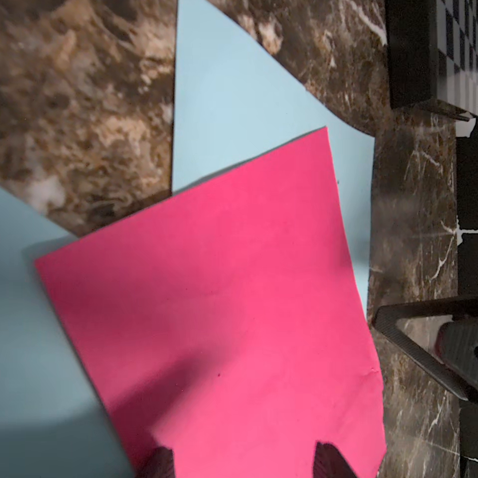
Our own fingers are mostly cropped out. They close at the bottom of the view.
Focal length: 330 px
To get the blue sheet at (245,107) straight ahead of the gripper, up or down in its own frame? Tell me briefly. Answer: It's up.
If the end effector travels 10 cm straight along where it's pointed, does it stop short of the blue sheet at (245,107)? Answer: nope
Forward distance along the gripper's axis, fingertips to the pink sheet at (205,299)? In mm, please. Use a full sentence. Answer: Projected onto the approach axis, the distance from the fingertips to the pink sheet at (205,299) comes to 30 mm.
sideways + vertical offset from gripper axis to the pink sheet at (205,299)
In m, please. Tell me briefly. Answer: Shift 0.011 m to the left and 0.031 m up.
